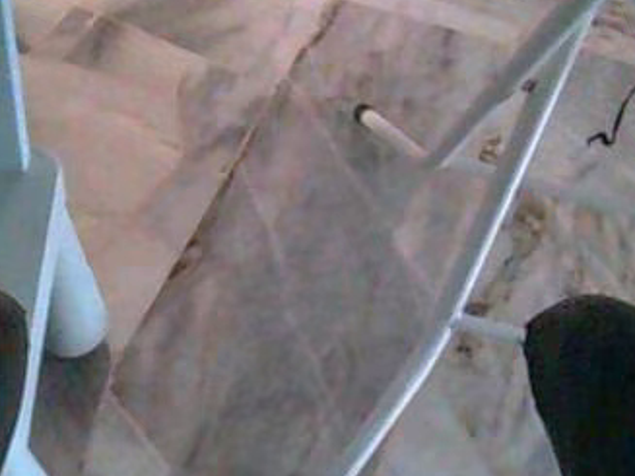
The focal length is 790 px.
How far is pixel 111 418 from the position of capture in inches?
31.09

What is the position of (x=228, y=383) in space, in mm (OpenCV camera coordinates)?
(-97, 158, 838)

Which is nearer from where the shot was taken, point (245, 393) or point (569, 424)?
point (569, 424)

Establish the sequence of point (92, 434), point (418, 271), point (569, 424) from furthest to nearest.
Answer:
point (418, 271) → point (92, 434) → point (569, 424)

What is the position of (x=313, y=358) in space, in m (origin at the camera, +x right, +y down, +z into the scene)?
(-0.005, 0.134, 0.873)

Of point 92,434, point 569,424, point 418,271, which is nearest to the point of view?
point 569,424

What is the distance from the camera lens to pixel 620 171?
112.2 centimetres

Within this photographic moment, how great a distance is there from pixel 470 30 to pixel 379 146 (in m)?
0.306

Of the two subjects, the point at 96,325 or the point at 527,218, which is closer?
the point at 96,325

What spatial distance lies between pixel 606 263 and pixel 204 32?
2.068ft

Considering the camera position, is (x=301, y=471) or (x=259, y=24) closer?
(x=301, y=471)

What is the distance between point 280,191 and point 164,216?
6.02 inches

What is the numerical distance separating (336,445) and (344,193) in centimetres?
33.5

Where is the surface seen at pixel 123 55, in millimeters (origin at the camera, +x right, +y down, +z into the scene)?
(-273, -256, 1089)

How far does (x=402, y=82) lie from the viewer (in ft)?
3.784

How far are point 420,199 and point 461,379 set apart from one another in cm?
25.0

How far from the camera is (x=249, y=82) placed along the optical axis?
110.0 centimetres

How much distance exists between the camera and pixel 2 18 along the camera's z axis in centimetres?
51.2

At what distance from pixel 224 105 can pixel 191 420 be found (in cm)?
45.2

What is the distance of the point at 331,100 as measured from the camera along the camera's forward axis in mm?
1107

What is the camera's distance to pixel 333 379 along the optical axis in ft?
2.834

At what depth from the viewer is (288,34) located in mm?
1175

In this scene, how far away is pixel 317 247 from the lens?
0.958 metres
